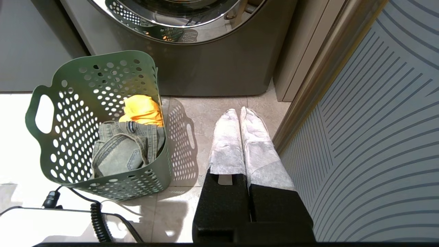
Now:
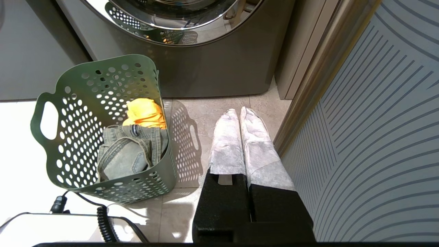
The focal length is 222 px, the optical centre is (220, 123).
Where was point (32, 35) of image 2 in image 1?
[30, 26]
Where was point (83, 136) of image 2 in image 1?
[78, 130]
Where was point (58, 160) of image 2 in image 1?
[52, 155]
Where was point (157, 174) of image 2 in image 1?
[152, 172]
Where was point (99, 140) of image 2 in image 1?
[95, 136]
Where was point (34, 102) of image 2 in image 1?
[29, 95]
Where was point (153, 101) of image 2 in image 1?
[150, 98]
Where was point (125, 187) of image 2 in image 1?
[120, 183]
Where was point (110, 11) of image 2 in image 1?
[110, 6]
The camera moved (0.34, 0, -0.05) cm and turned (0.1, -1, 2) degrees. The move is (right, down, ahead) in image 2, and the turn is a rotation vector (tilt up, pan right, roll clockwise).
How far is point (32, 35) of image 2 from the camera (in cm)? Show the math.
In image 1: (30, 26)
Lens distortion: small
With the camera's turn undone = (30, 26) rotated by (-0.1, 1, -2) degrees = (34, 34)
Shift in x = 34 − 32 = 2 px, too small to triangulate
Depth by eye ≈ 69.0 cm
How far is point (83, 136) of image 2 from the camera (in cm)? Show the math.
In image 1: (78, 130)
Lens distortion: small
With the camera's turn undone = (78, 130) rotated by (-0.1, 1, -2) degrees = (84, 135)
Shift in x = 84 − 83 = 1 px, too small to triangulate
Depth by eye ≈ 65.7 cm
